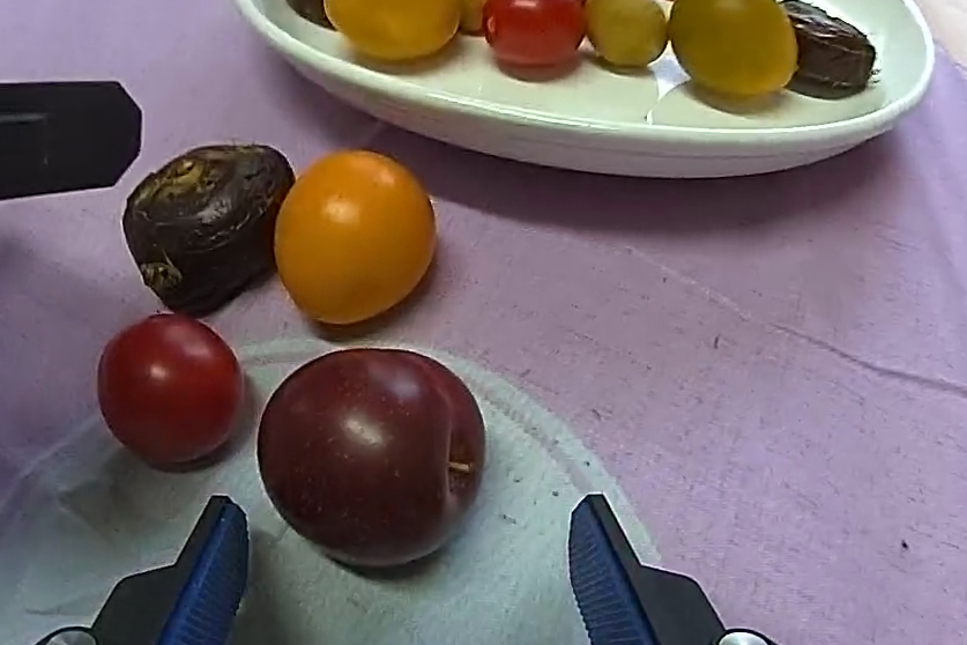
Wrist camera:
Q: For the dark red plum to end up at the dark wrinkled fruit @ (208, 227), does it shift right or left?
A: left
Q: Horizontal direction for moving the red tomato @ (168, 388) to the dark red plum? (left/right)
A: right
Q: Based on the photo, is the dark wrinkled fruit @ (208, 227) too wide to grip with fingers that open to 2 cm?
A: yes
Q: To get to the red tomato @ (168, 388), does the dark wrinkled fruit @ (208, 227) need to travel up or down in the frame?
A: down
